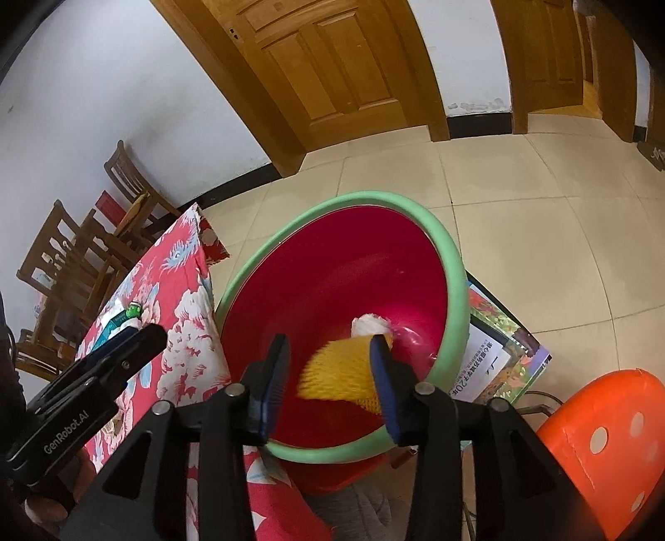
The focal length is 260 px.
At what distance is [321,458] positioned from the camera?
0.14 meters

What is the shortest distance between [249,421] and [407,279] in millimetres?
289

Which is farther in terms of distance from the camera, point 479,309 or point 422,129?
point 422,129

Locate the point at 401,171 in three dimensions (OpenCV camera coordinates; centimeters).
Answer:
(32.2, -47.3, 106.6)

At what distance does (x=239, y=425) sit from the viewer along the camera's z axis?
0.07m

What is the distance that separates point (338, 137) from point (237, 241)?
856 millimetres

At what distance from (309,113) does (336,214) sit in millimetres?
1345

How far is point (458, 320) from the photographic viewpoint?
13.9 centimetres

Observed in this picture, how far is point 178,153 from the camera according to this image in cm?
136.1

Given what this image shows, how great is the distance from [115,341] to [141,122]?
5.918 ft

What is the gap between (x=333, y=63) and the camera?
0.99 metres

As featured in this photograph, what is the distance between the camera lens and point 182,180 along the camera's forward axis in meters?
1.57

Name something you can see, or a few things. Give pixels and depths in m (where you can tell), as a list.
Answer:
- yellow foam net sleeve (339,375)
- white crumpled wad (368,325)
- printed flat box (495,346): 0.323 m

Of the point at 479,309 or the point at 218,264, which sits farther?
the point at 218,264

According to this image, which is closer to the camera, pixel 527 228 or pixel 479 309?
pixel 479 309

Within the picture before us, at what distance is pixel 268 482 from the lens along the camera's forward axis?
121 mm

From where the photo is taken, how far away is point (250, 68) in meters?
1.02

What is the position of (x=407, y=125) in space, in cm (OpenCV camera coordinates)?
(43.5, -85.2, 122.6)
